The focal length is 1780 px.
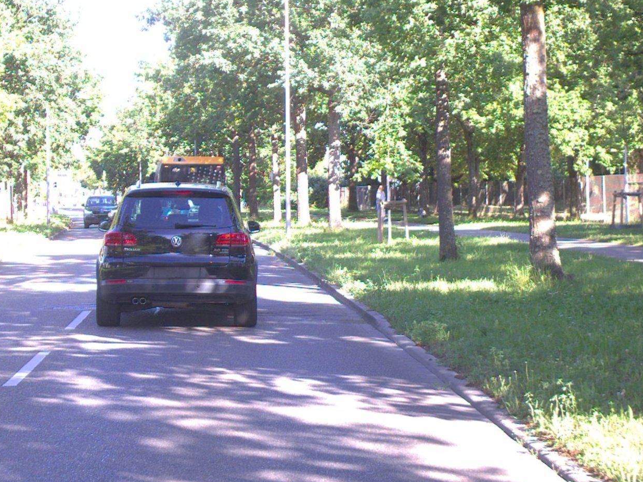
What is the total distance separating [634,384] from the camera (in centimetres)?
1289

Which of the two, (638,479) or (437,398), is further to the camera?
(437,398)

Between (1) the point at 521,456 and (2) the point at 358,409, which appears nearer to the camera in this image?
(1) the point at 521,456

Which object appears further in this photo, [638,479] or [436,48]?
[436,48]

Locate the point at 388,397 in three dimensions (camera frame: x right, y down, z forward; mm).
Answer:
(505, 1177, 13526)

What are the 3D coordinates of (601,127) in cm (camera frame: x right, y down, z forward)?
(969, -390, 6197)

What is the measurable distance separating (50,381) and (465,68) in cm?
1850

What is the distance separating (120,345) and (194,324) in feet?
10.1

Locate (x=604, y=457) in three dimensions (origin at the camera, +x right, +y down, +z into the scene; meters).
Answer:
(1.53, 1.17, 9.75)

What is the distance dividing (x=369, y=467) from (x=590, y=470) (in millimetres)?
1227

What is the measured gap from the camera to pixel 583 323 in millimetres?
18808

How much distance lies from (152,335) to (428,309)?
3023 millimetres

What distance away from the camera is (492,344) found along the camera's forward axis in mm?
15973

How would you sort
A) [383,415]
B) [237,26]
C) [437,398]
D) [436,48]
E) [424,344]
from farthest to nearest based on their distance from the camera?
1. [237,26]
2. [436,48]
3. [424,344]
4. [437,398]
5. [383,415]

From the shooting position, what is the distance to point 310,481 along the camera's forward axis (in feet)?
31.4

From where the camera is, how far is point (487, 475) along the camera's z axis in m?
9.81

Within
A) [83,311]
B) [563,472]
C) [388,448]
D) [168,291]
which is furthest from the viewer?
[83,311]

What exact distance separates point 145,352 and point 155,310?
2.82m

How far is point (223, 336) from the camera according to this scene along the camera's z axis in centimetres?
1901

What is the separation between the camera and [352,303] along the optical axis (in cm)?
2482

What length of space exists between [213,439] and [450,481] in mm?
2084

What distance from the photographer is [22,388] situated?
13861 mm

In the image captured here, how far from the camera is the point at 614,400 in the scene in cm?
1171
